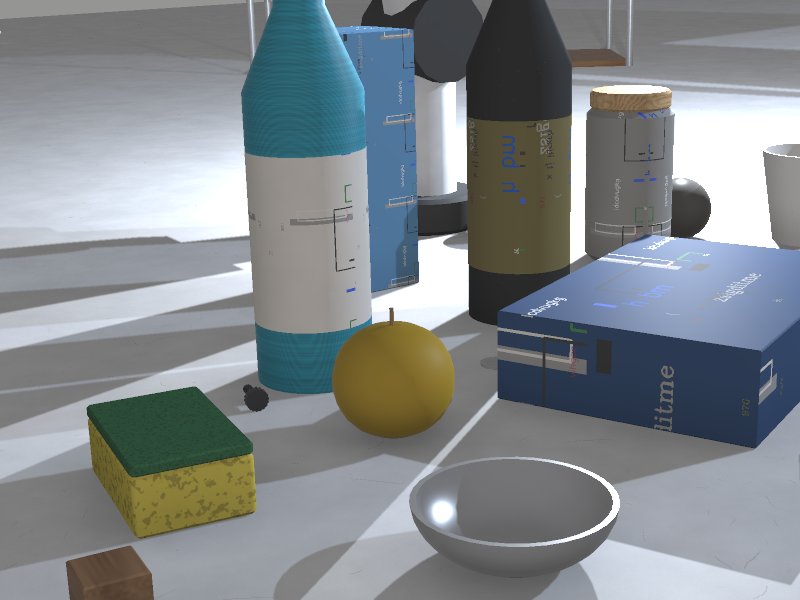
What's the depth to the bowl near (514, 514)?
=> 23.8 inches.
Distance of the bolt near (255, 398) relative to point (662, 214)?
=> 18.0 inches.
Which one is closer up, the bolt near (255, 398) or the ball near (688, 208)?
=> The bolt.
